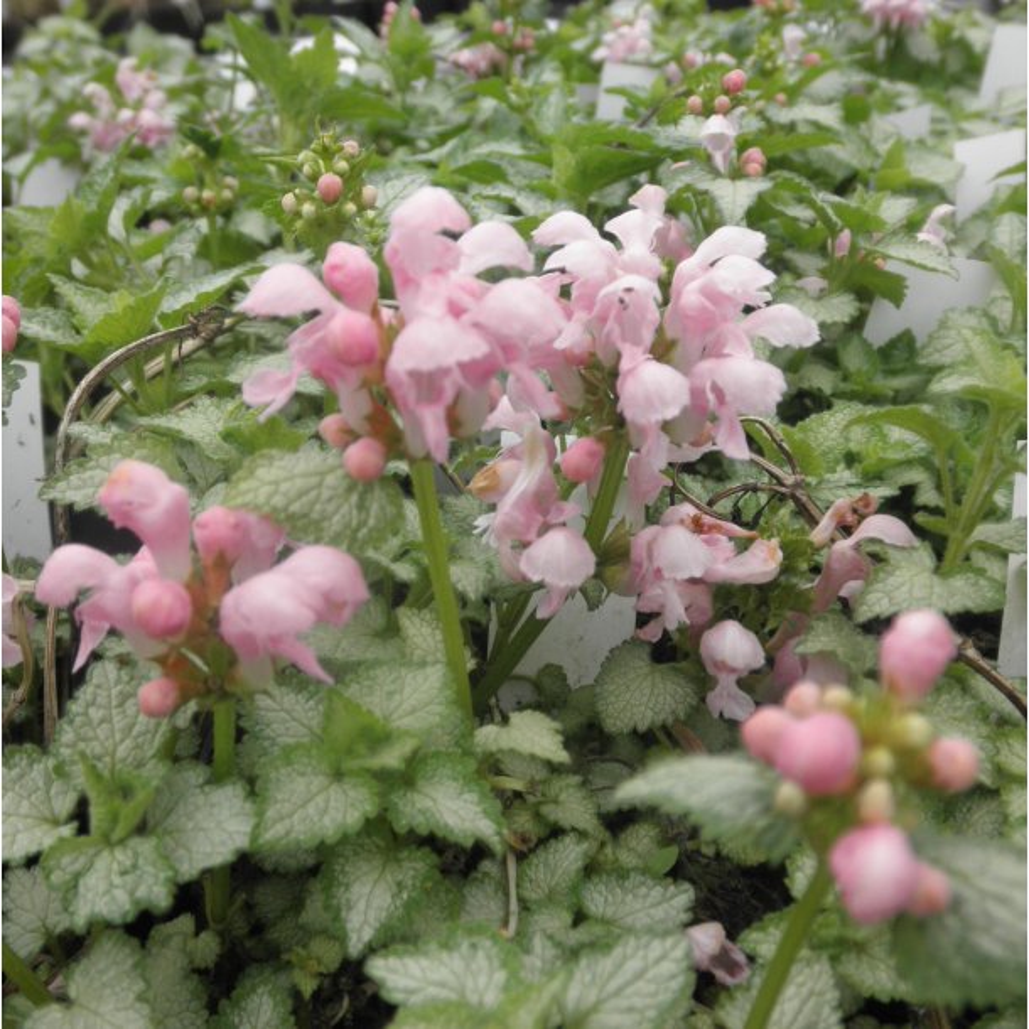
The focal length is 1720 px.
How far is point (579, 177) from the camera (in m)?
0.38
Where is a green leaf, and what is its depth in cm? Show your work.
Pixel: (717, 803)
Edges: (640, 773), (795, 834)
Size in pixels = √((795 - 640)² + (834 - 773)²) = 167 px
Actual size ≈ 2.0 cm
Distance = focal length × actual size / size in pixels = 1720 × 2.0 / 167 = 20.6 cm
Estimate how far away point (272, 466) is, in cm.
24.1
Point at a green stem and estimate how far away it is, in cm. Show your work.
Pixel: (591, 538)
Edges: (479, 707), (628, 441)
Size in pixels = √((628 - 479)² + (707 - 441)²) = 305 px
Actual size ≈ 5.0 cm
Distance = focal length × actual size / size in pixels = 1720 × 5.0 / 305 = 28.2 cm
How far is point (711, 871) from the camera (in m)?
0.29
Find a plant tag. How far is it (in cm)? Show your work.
Pixel: (1014, 598)
Edges: (1012, 677), (1023, 441)
Size in pixels = √((1023 - 1012)² + (677 - 441)²) = 236 px
Actual size ≈ 4.0 cm
Distance = focal length × actual size / size in pixels = 1720 × 4.0 / 236 = 29.2 cm
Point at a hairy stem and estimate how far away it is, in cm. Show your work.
Pixel: (442, 577)
Edges: (419, 463), (469, 712)
Size in pixels = √((469 - 419)² + (712 - 463)²) = 254 px
Actual size ≈ 3.8 cm
Distance = focal length × actual size / size in pixels = 1720 × 3.8 / 254 = 25.7 cm
